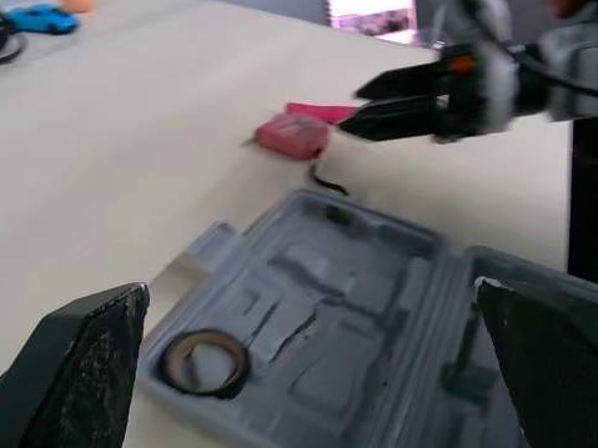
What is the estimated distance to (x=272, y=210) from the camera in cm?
34.1

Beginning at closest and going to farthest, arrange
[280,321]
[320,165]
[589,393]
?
1. [589,393]
2. [280,321]
3. [320,165]

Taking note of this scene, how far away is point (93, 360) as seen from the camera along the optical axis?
69 mm

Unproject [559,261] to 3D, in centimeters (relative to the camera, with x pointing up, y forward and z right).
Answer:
(-2.7, 35.4, 18.3)

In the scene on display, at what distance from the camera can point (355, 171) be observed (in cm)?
42.2

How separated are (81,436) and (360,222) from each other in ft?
0.96

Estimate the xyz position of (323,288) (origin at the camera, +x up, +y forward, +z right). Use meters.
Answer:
(-0.039, 0.292, 0.015)

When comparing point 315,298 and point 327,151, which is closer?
point 315,298

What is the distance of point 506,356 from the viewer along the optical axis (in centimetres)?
9.4

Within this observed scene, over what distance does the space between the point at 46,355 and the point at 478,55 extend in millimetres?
325

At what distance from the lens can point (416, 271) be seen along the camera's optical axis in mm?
305

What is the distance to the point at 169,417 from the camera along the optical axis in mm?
218

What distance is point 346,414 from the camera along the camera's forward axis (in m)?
0.23

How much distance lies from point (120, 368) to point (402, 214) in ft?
1.03

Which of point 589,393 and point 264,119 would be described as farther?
point 264,119

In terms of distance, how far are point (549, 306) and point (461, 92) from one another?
0.931 feet

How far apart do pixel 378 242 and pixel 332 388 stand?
12.5 centimetres

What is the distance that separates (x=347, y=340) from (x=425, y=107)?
17.3cm

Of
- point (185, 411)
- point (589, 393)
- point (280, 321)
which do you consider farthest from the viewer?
point (280, 321)

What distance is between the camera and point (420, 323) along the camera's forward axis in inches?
10.52

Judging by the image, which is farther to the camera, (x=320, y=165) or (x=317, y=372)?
(x=320, y=165)

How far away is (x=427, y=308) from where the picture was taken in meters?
0.28

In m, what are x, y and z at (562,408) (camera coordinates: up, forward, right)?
(-0.028, 0.075, 0.040)
